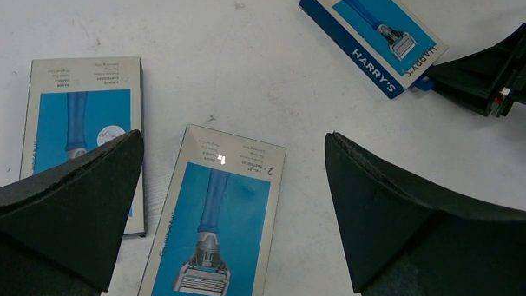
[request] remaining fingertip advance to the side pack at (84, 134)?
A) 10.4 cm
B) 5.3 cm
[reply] A)
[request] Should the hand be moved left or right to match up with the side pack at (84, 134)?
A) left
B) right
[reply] A)
